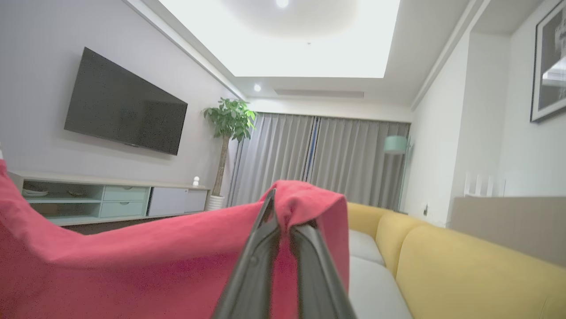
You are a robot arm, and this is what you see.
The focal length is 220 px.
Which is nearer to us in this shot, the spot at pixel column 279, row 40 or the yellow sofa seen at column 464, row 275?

The yellow sofa seen at column 464, row 275

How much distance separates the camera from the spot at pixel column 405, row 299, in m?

1.056 m

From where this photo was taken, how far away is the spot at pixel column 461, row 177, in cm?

150.3 cm

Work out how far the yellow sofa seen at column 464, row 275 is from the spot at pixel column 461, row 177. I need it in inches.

46.5 in

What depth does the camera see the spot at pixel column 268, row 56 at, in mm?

3070 mm

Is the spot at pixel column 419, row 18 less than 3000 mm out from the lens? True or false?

True

